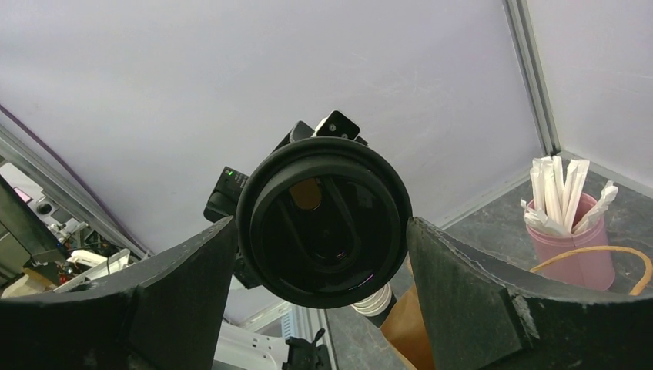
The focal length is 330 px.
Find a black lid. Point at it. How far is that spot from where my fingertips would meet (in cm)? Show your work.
Where the fingertips would meet: at (321, 223), depth ≈ 15.0 cm
Black lid: at (323, 223), depth ≈ 16.3 cm
Ahead = object depth - fingertip depth = 16.3 - 15.0 = 1.3 cm
Right of the fingertips ≈ 0.1 cm
Down from the fingertips ≈ 0.2 cm
Straight-line distance = sqrt(ahead^2 + right^2 + down^2) = sqrt(1.3^2 + 0.1^2 + 0.2^2) = 1.3 cm
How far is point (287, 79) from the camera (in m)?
0.69
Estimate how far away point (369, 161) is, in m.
0.16
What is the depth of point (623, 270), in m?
0.56
